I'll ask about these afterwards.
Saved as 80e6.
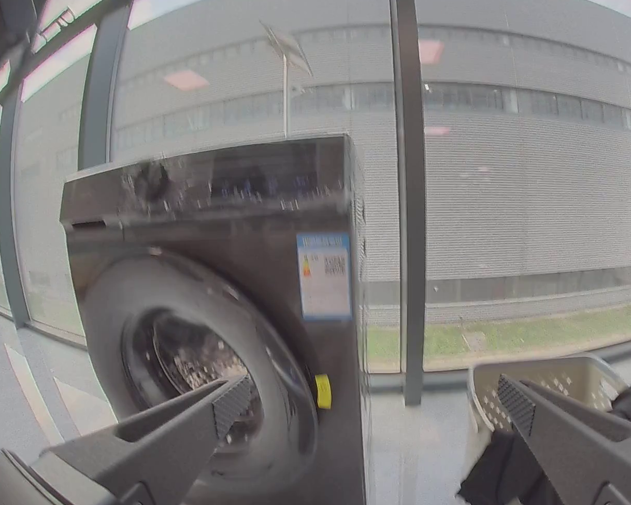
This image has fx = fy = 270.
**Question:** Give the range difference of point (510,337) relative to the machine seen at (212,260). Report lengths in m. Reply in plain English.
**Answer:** Seen from the camera, point (510,337) lies further off than the machine seen at (212,260) by about 0.547 meters.

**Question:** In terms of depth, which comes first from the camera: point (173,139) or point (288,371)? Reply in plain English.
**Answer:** Of point (173,139) and point (288,371), the shallower in depth is point (288,371).

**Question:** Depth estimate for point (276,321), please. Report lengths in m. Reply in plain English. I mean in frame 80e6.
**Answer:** Looking through the camera, point (276,321) is about 0.368 meters away.

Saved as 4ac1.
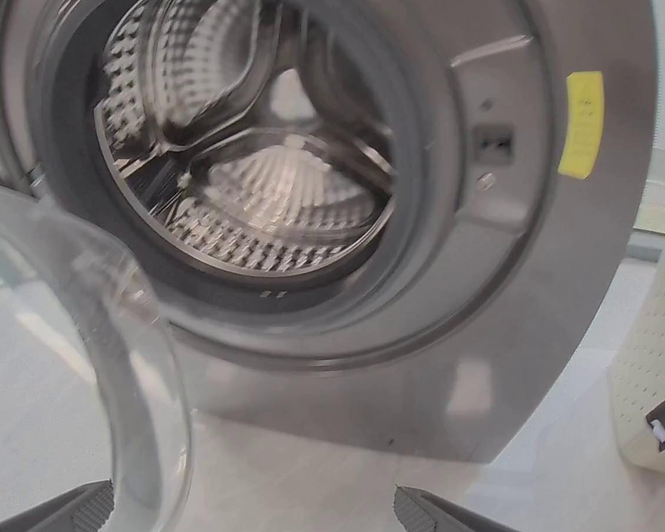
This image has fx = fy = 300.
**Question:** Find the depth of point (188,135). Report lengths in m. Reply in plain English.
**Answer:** The camera sees point (188,135) at a depth of 0.480 meters.

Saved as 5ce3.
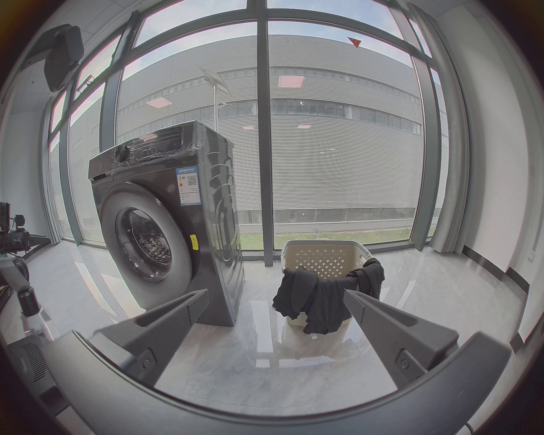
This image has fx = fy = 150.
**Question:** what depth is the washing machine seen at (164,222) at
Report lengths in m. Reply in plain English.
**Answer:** The washing machine seen at (164,222) lies at roughly 0.371 meters from the camera.

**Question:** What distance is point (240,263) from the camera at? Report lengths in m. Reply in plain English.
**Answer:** The image puts point (240,263) at a depth of 0.824 meters.

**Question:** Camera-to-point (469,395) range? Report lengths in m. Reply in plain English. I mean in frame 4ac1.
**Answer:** The image puts point (469,395) at a depth of 0.291 meters.

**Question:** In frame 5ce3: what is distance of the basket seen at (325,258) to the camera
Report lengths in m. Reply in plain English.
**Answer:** In camera coordinates, the basket seen at (325,258) has a depth of 0.712 meters.

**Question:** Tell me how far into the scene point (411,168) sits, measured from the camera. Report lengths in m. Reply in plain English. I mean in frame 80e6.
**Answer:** Along the camera's viewing axis, point (411,168) is 0.761 meters out.

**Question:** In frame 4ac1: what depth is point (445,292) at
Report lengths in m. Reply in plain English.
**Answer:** The depth of point (445,292) is 0.225 meters.

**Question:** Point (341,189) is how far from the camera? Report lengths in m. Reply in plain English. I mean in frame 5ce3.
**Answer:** From the lens, point (341,189) is about 1.030 meters away.

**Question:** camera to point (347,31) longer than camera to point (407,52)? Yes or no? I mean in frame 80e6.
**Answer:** yes

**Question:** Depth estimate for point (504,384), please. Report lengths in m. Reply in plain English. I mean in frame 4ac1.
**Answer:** Point (504,384) is at a depth of 0.269 meters.

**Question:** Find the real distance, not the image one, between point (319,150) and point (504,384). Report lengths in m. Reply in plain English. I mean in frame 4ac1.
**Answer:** The direct distance between point (319,150) and point (504,384) works out to 0.387 meters.

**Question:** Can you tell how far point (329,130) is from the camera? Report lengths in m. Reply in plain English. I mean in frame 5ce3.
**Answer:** Looking through the camera, point (329,130) is about 0.894 meters away.

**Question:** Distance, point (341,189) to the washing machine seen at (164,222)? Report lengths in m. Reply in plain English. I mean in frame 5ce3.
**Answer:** The real-world distance between point (341,189) and the washing machine seen at (164,222) is approximately 1.082 meters.

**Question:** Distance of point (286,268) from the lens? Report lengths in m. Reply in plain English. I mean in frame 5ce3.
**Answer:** The depth of point (286,268) is 0.488 meters.

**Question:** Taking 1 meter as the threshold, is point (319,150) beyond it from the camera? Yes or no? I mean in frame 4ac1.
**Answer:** no

